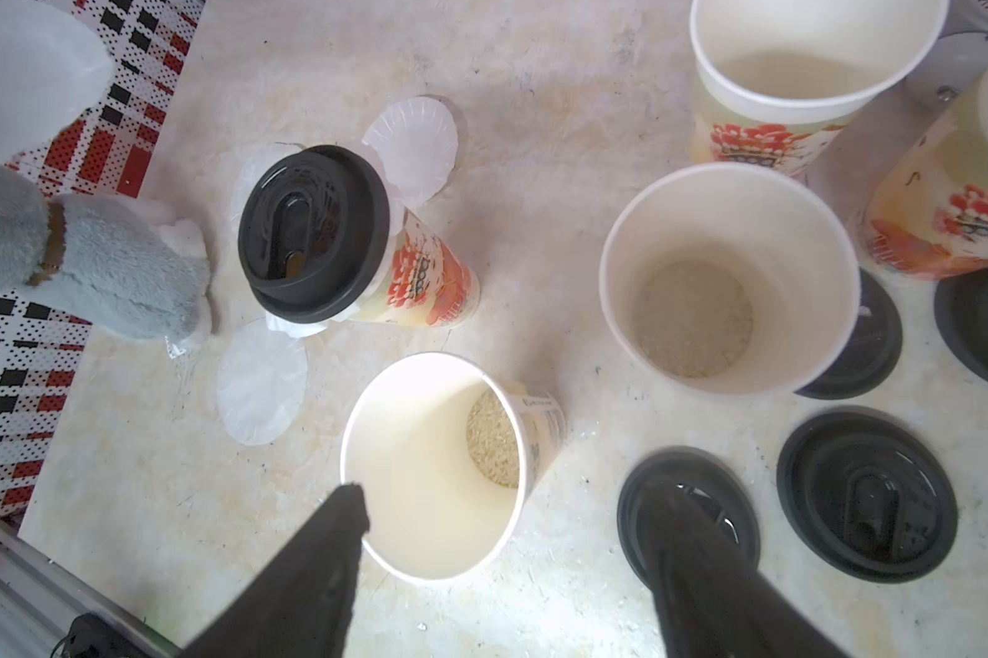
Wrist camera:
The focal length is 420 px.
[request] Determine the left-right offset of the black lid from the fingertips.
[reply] left by 9.4 cm
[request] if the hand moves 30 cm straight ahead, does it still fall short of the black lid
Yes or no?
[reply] no
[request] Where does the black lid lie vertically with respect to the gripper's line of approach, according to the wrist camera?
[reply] up by 1.6 cm
